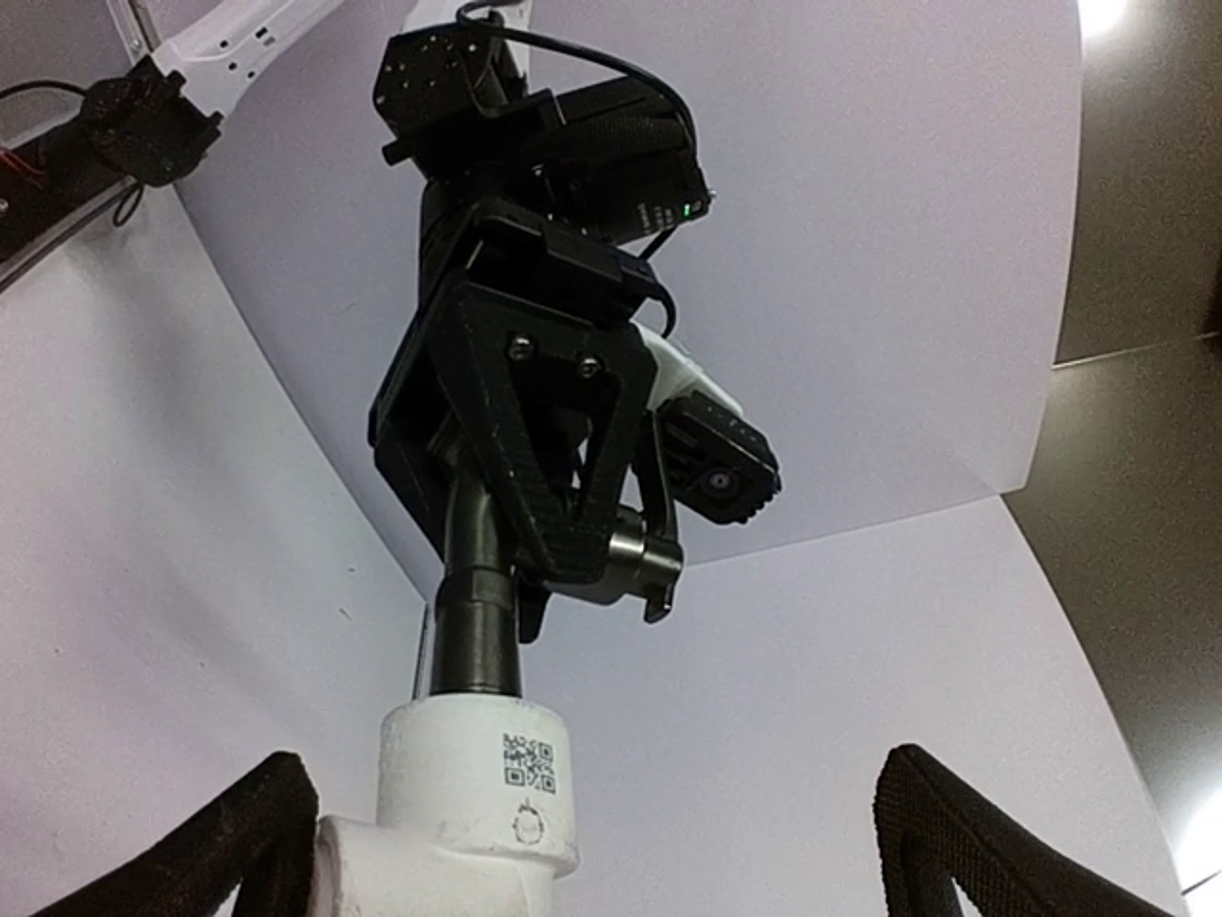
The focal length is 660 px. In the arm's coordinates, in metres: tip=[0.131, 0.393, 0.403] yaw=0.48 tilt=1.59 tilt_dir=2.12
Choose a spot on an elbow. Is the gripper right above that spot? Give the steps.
Elbow: pixel (468, 805)
Where the gripper would land: (493, 804)
Offset right in the picture ≈ -0.002 m
Offset up in the picture ≈ -0.001 m
Picture right, in the arm's axes = (cos(yaw), sin(yaw)) = (cos(0.48), sin(0.48)) = (0.887, 0.462)
Picture up, in the arm's axes = (-sin(yaw), cos(yaw)) = (-0.462, 0.887)
Move = offset right × picture right + offset up × picture up = -0.002 × (0.887, 0.462) + (-0.001) × (-0.462, 0.887) = (-0.001, -0.002) m
Goal = tip + move = (0.131, 0.393) + (-0.001, -0.002) = (0.130, 0.391) m
Distance to move = √((-0.001)² + (-0.002)²) = 0.002 m
Lined up (within 0.02 m)? 0.002 < 0.02, so yes
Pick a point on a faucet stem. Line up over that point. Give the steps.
Faucet stem: pixel (474, 619)
Where the gripper would land: (493, 804)
Offset right in the picture ≈ -0.008 m
Offset up in the picture ≈ 0.043 m
Picture right, in the arm's axes = (cos(yaw), sin(yaw)) = (cos(0.48), sin(0.48)) = (0.887, 0.462)
Picture up, in the arm's axes = (-sin(yaw), cos(yaw)) = (-0.462, 0.887)
Move = offset right × picture right + offset up × picture up = -0.008 × (0.887, 0.462) + 0.043 × (-0.462, 0.887) = (-0.027, 0.034) m
Goal = tip + move = (0.131, 0.393) + (-0.027, 0.034) = (0.104, 0.427) m
Distance to move = √((-0.027)² + 0.034²) = 0.043 m
Already lined up (within 0.02 m)? 0.043 ≥ 0.02, so no
